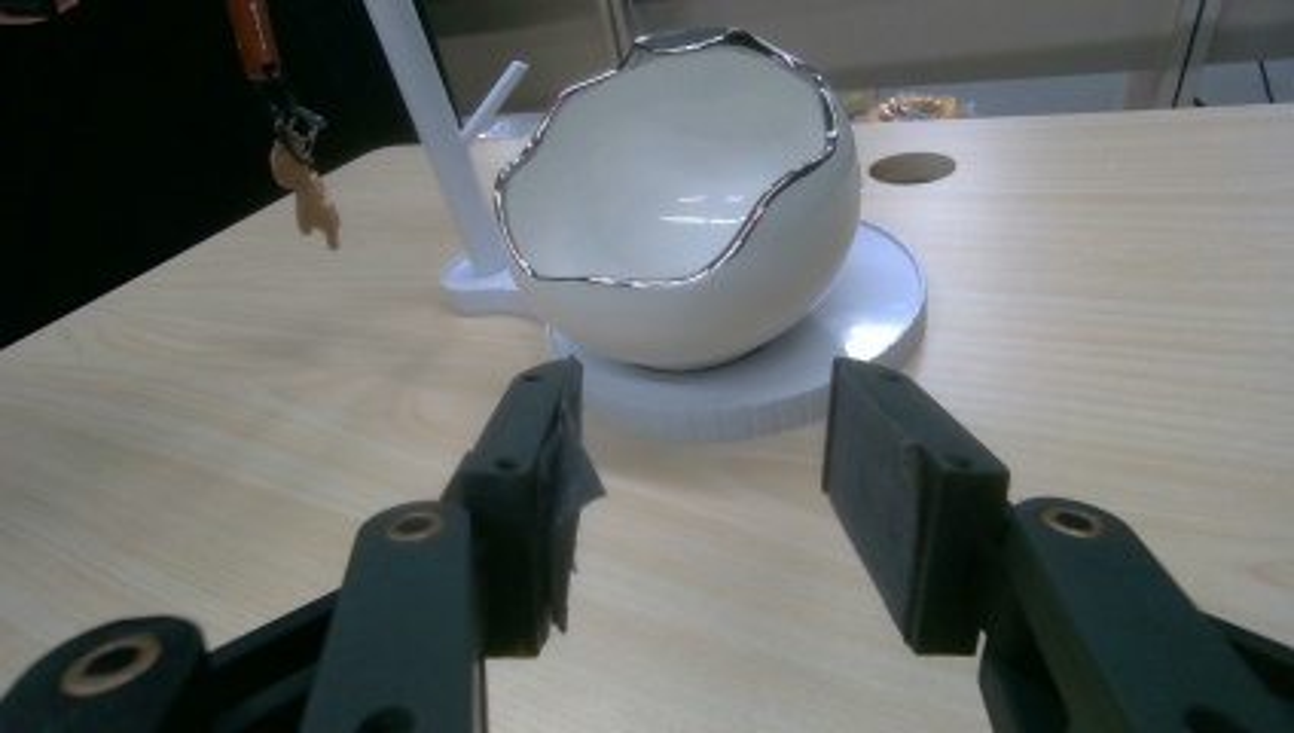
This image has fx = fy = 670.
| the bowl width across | 12.3 centimetres. |
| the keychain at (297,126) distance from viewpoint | 30.7 centimetres. |
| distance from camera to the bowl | 29.2 centimetres. |
